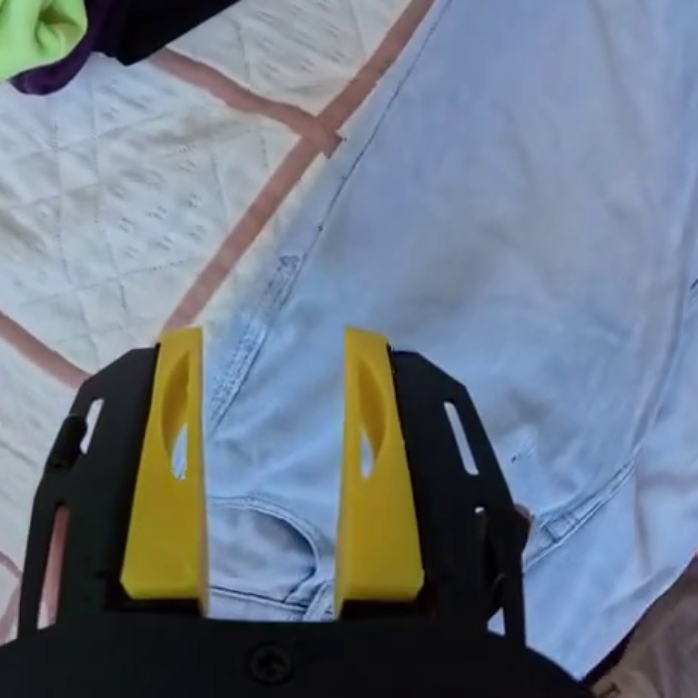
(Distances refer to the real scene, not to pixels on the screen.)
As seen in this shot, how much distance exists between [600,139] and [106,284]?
288 mm

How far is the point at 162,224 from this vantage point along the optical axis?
0.624 ft

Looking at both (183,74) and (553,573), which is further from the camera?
(553,573)

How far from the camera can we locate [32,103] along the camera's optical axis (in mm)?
161

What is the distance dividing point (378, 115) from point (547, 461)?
0.212m

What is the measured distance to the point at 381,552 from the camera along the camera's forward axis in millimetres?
70

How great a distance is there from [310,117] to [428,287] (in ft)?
0.336

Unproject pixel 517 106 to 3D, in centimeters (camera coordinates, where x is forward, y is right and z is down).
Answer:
(20.0, 9.6, -12.6)

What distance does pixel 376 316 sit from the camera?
0.701 feet

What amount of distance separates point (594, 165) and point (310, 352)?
0.193 metres

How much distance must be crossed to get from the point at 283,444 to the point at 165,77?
203 mm

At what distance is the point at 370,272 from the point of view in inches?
8.19

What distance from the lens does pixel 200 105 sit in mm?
179

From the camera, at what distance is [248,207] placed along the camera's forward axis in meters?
0.195

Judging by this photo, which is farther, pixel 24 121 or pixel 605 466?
pixel 605 466

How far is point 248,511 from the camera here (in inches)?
9.14

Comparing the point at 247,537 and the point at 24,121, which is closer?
the point at 24,121

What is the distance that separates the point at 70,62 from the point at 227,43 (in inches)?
3.10

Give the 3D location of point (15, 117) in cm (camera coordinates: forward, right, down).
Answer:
(16.1, -17.4, -12.9)

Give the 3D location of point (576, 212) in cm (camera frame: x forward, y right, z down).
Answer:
(21.5, 12.9, -7.3)

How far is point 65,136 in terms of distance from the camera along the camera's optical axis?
6.69 inches
